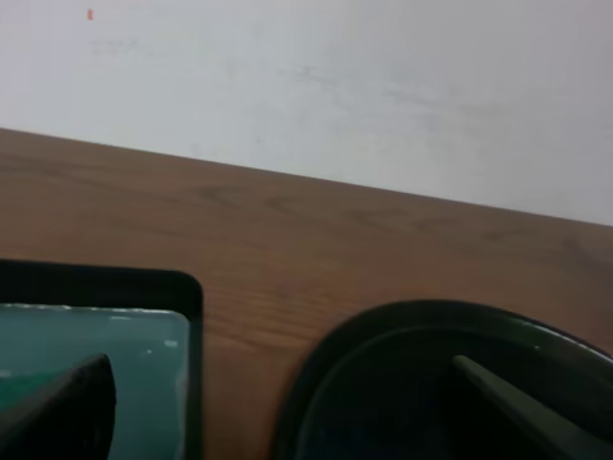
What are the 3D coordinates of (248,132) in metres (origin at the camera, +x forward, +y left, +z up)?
(0.577, 0.082, 0.137)

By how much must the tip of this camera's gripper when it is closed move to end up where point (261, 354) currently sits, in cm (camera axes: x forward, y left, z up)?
(22.0, 2.7, -6.1)

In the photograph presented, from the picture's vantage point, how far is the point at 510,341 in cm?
38.9

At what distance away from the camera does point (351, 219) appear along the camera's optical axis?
0.54 meters

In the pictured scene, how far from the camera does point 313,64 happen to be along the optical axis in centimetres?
54.2

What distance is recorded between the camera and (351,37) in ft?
1.74

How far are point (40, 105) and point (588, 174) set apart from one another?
2.662 feet

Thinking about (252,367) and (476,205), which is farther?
(476,205)

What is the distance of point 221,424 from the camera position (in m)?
0.26

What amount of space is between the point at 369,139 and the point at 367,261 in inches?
8.51

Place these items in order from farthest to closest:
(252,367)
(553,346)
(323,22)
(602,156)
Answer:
(602,156) → (323,22) → (553,346) → (252,367)

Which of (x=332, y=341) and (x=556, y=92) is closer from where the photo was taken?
(x=332, y=341)

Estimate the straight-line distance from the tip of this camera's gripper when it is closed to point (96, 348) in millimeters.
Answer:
234

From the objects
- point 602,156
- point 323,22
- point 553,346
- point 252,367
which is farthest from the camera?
point 602,156

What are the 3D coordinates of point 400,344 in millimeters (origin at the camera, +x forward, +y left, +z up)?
(353, -78, -96)

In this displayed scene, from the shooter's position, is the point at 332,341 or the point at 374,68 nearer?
the point at 332,341

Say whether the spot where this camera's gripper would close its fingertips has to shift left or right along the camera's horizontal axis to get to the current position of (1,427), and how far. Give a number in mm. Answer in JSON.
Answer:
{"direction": "left", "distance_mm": 38}

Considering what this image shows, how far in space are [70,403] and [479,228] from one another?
60.1 centimetres

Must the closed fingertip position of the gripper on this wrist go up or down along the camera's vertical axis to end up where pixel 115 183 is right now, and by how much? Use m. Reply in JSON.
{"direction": "up", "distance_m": 0.090}

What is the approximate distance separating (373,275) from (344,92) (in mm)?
264

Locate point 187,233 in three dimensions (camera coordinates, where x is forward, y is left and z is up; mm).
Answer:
(430, 126, -3)

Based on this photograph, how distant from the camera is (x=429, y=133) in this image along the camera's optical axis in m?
0.61

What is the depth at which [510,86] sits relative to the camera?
588 millimetres

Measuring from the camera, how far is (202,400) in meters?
0.26

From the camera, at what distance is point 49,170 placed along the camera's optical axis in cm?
47.4

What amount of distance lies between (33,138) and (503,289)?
62.1 cm

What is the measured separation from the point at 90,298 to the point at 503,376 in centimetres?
33.4
